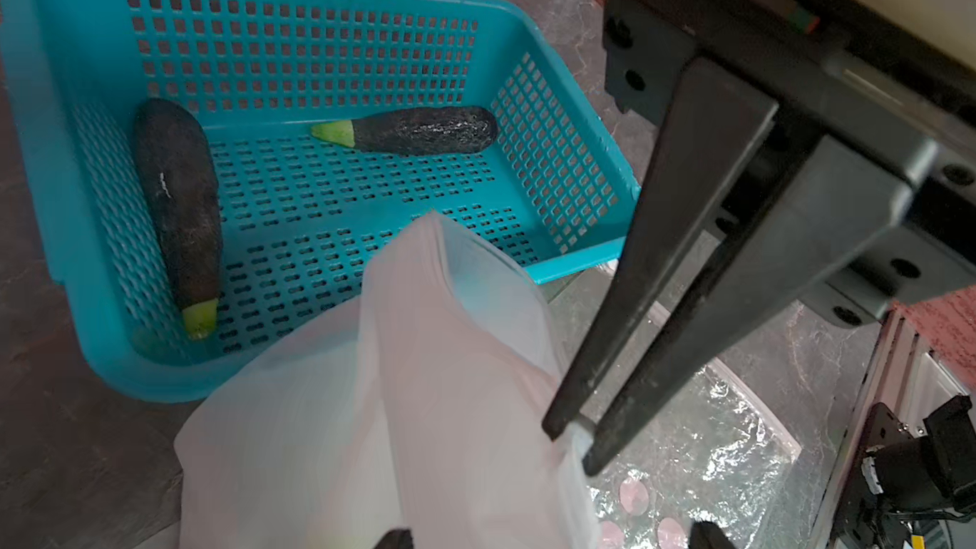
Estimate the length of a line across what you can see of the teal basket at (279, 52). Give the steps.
Physical size ≈ 36.8 cm
Edge pixels: (33, 199), (538, 30)
Size in pixels = sqrt((538 - 33)^2 + (199 - 30)^2) = 533 px
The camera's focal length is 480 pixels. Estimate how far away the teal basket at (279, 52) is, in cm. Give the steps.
Distance from the camera = focal length * physical size / size in pixels = 480 * 36.8 / 533 = 33.1 cm
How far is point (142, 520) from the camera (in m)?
0.25
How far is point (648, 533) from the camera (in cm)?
37.1
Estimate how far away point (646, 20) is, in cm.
9.9
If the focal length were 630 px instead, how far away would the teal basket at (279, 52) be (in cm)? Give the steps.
Distance from the camera = focal length * physical size / size in pixels = 630 * 36.8 / 533 = 43.5 cm
